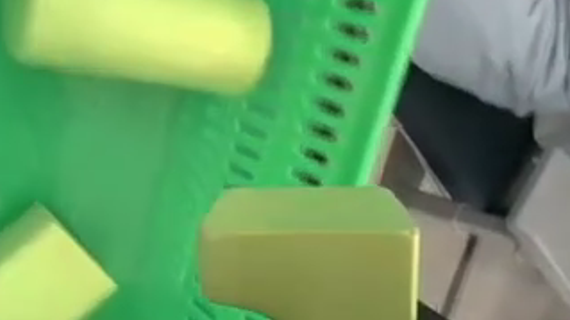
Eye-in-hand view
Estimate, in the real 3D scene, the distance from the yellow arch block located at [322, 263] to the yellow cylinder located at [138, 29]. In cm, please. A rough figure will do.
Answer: 8 centimetres
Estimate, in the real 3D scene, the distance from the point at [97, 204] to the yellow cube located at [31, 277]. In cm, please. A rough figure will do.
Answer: 3 centimetres
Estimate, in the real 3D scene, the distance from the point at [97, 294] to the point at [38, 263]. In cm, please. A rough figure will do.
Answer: 2 centimetres
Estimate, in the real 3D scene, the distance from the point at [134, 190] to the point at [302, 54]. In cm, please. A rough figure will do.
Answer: 7 centimetres
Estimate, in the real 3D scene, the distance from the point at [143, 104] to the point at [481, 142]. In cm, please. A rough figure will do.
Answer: 68 centimetres
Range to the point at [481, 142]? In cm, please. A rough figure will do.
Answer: 78 centimetres
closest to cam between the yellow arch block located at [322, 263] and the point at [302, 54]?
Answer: the yellow arch block located at [322, 263]
